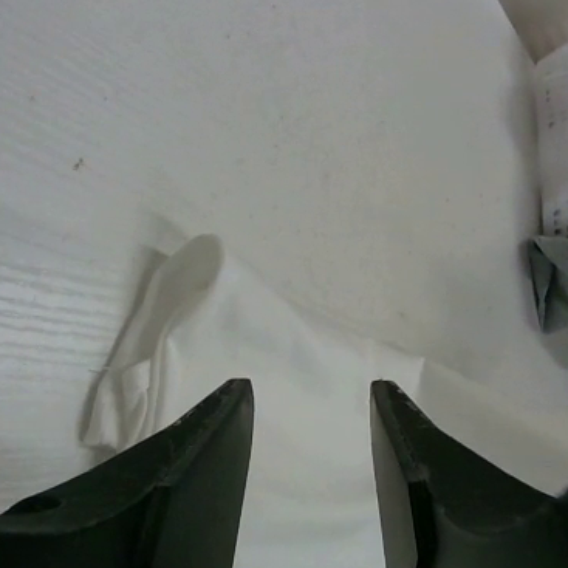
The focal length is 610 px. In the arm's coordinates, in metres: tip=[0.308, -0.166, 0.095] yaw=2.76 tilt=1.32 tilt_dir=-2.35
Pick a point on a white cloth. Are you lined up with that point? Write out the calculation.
White cloth: pixel (209, 325)
Spot straight below the gripper: (99, 411)
Gap right in the image ≈ 0.037 m
Gap up in the image ≈ 0.034 m
Image right, in the arm's axes = (cos(yaw), sin(yaw)) = (cos(2.76), sin(2.76)) = (-0.928, 0.372)
Image up, in the arm's axes = (-sin(yaw), cos(yaw)) = (-0.372, -0.928)
Move = gap right × image right + gap up × image up = 0.037 × (-0.928, 0.372) + 0.034 × (-0.372, -0.928) = (-0.047, -0.018) m
New position = tip + move = (0.308, -0.166) + (-0.047, -0.018) = (0.261, -0.184) m
Length of the move = √((-0.047)² + (-0.018)²) = 0.050 m
Lined up (within 0.02 m)? 0.050 ≥ 0.02, so no
